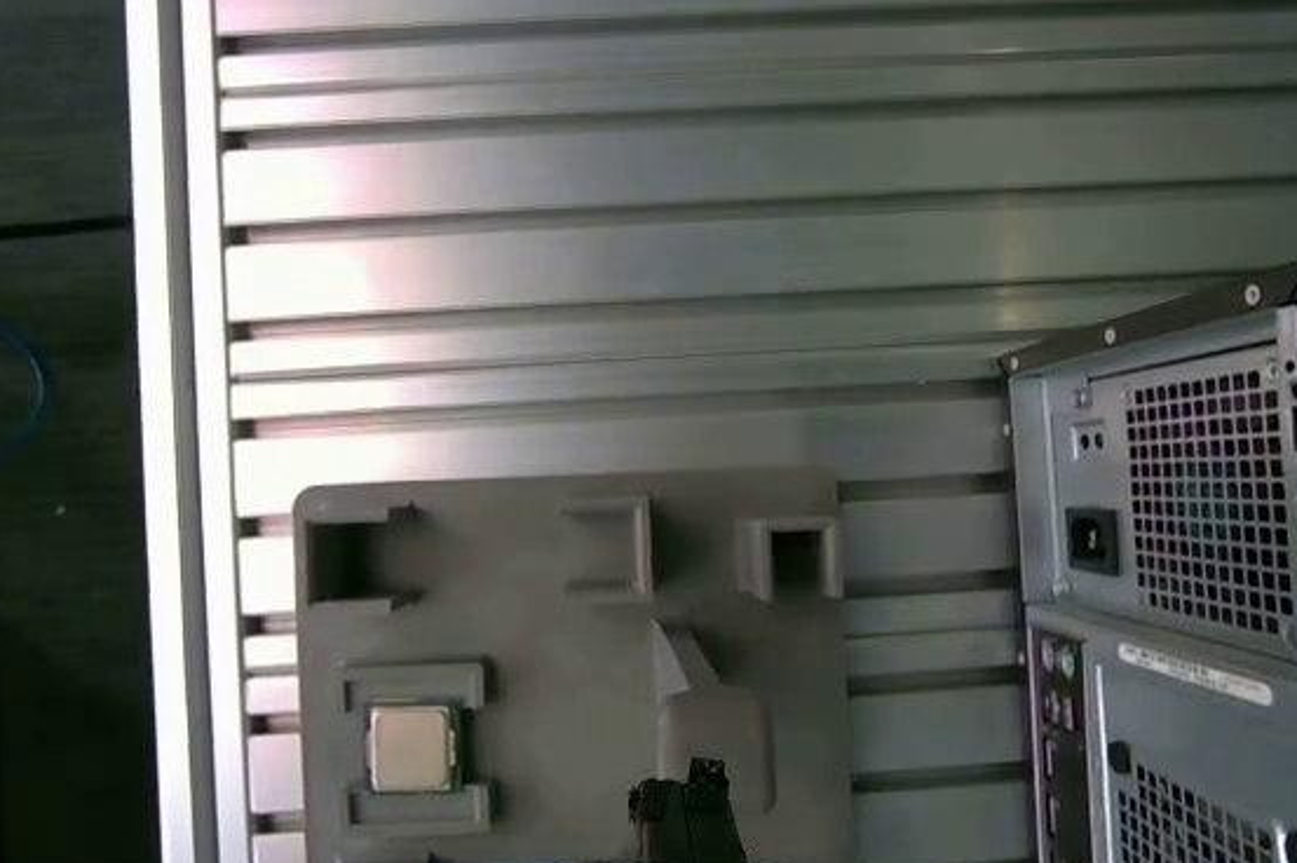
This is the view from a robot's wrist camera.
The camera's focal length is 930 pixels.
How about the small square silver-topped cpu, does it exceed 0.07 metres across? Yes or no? No
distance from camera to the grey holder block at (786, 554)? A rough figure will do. 0.37 metres
